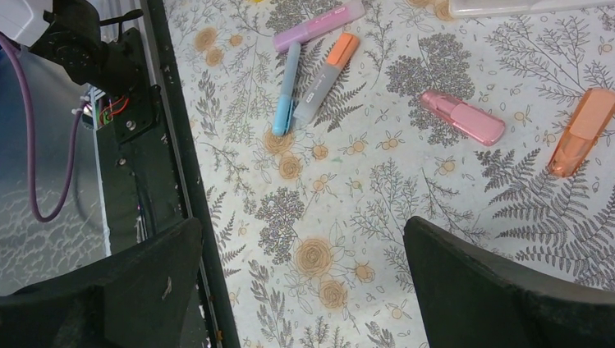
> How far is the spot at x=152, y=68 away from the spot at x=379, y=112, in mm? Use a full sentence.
From the spot at x=152, y=68 to the spot at x=379, y=112 it is 360mm.
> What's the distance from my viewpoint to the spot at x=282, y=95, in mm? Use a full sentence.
The depth of the spot at x=282, y=95 is 422mm.
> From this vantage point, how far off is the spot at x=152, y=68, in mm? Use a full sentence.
Judging by eye, the spot at x=152, y=68 is 539mm from the camera.
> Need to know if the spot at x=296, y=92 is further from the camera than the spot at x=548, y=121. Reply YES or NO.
YES
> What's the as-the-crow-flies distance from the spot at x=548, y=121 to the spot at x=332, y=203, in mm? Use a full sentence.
The real-world distance between the spot at x=548, y=121 and the spot at x=332, y=203 is approximately 220mm.
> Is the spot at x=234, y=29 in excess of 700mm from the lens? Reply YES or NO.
NO
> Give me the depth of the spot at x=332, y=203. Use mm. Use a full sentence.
The spot at x=332, y=203 sits 381mm from the camera.
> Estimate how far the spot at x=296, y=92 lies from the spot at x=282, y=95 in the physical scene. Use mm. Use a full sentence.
The 3D distance between the spot at x=282, y=95 and the spot at x=296, y=92 comes to 23mm.
